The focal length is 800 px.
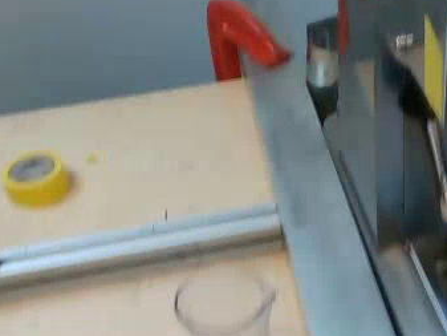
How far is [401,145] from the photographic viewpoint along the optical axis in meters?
0.50

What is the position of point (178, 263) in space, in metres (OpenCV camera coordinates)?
(-0.035, 0.075, 0.628)

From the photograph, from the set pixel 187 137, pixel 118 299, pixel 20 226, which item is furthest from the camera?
pixel 187 137

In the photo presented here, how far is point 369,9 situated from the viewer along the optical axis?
1.525 ft

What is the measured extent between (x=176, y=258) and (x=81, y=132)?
23.7 centimetres

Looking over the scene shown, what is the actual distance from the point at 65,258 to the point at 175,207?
0.12 meters

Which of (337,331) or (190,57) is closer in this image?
(337,331)

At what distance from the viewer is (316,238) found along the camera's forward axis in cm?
56.5

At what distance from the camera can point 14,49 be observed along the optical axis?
39.54 inches

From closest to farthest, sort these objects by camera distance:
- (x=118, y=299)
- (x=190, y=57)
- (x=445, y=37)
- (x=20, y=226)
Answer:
(x=445, y=37), (x=118, y=299), (x=20, y=226), (x=190, y=57)

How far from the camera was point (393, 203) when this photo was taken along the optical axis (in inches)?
20.62

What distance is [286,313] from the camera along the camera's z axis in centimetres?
57.8

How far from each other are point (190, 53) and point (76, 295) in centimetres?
46.3

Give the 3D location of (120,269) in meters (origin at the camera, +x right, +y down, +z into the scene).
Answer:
(-0.081, 0.079, 0.627)

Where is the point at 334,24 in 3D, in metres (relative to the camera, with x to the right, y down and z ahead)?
(0.098, -0.125, 0.714)

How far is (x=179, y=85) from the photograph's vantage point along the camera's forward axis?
990 mm

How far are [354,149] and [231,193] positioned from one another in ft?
0.51

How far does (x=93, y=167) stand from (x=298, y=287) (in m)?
0.30

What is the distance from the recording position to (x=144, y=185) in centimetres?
72.8

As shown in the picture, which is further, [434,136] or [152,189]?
[152,189]

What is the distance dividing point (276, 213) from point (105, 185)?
186 mm

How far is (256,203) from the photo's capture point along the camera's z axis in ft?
2.25

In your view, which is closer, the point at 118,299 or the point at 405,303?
the point at 405,303
